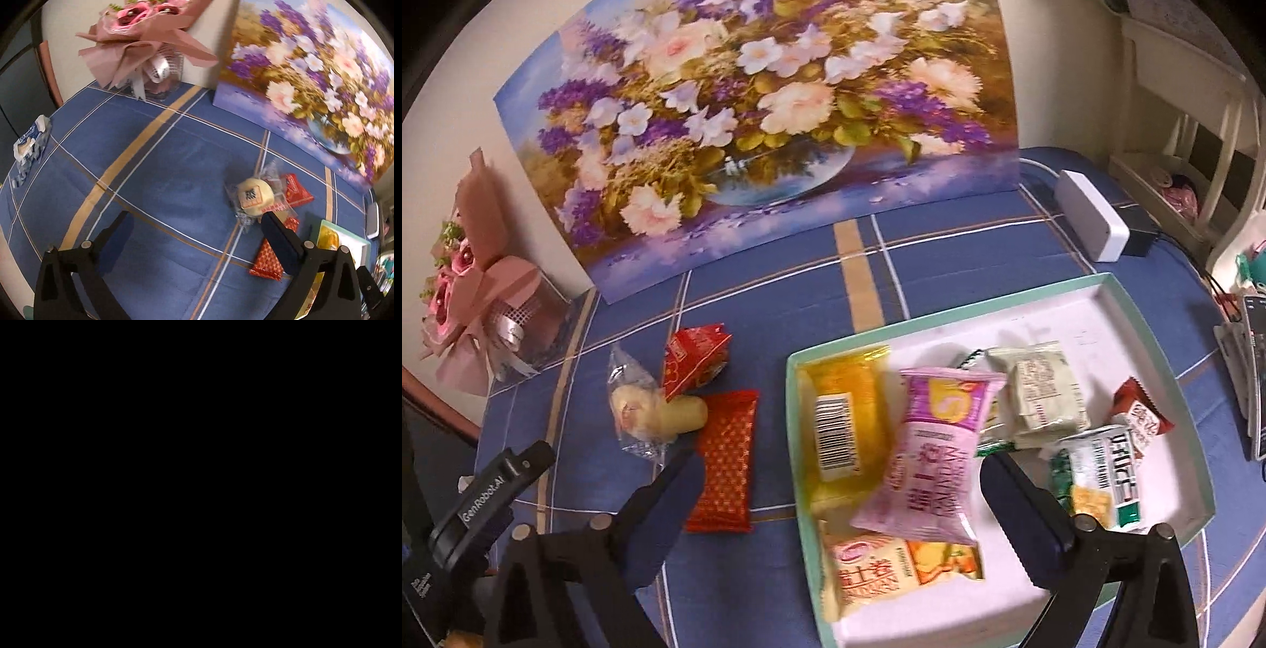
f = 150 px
What's the depth to the red star-patterned packet seen at (267, 261)? Use a full sentence.
From where the picture was taken, the red star-patterned packet seen at (267, 261) is about 6.8 in away.
Find the distance between point (171, 111) and the camera. Tell me briefly.
From the lens, point (171, 111) is about 12.9 in away.
Estimate depth: point (190, 129). Tell me briefly.
The distance from the camera to point (190, 129) is 12.0 in.
Give me the depth of point (312, 147). Tell me briefly.
The range from the camera to point (312, 147) is 11.6 in.
Tell me which of point (190, 196) and point (318, 146) sits nearer to the lens. Use a full sentence.
Measured from the camera, the closer of point (190, 196) and point (318, 146) is point (190, 196).
